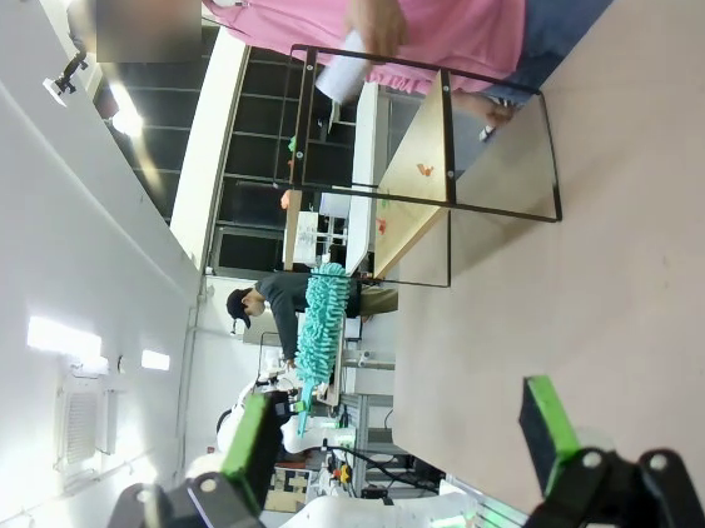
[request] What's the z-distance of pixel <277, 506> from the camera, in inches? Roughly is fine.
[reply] 116 in
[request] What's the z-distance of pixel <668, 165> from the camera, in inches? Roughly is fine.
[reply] 13 in
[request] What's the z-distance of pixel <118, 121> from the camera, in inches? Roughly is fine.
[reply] 206 in
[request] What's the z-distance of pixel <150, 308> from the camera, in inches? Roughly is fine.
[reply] 157 in
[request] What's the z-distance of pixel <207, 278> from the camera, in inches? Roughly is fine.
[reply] 200 in
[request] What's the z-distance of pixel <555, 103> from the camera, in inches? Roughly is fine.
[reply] 21 in
